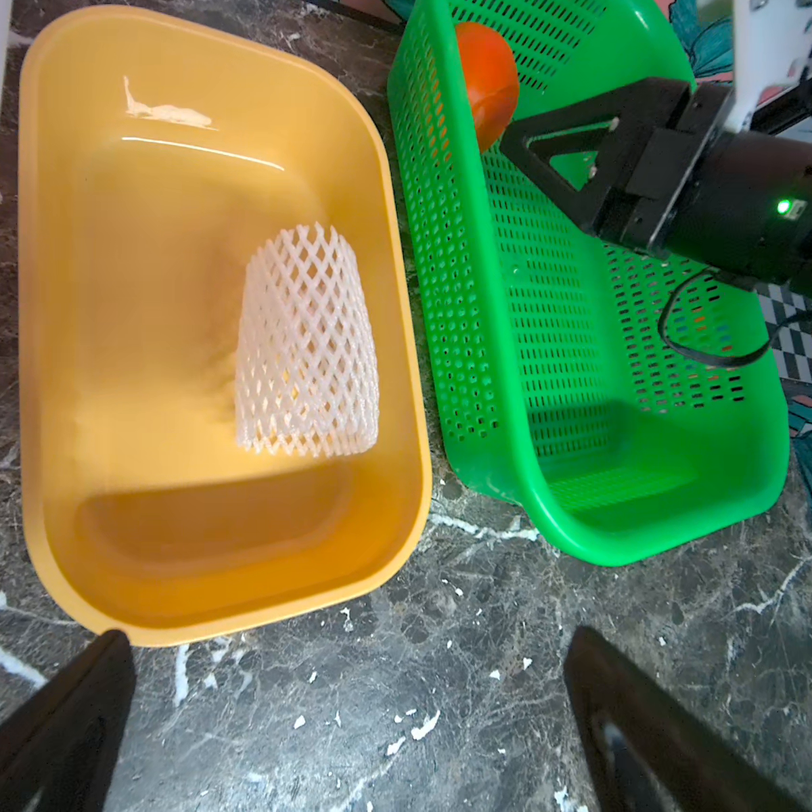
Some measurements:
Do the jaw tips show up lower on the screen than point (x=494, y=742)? No.
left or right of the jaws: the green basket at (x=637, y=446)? Right, that's it.
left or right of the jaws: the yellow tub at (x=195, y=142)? Left, that's it.
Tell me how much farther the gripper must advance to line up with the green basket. Still 25.3 cm.
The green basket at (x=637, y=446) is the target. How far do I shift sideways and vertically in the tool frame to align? It's 24.2 cm right and 11.7 cm down.
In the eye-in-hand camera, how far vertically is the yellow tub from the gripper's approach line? Looks like 9.1 cm up.
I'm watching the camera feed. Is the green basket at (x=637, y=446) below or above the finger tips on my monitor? The green basket at (x=637, y=446) appears above the finger tips in the image.
